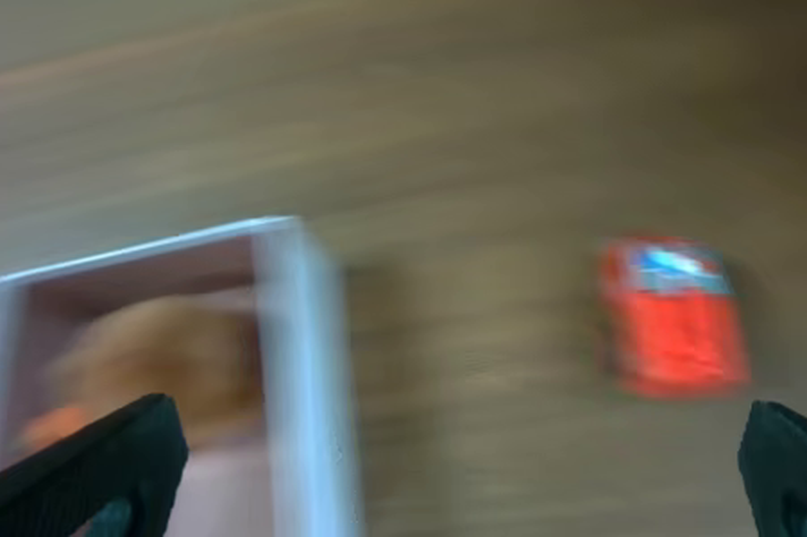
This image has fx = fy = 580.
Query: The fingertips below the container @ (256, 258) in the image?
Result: yes
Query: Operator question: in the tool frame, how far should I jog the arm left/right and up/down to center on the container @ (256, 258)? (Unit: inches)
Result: 5.3 to the left / 4.5 down
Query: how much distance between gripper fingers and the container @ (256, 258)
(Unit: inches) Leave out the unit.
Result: 12.3
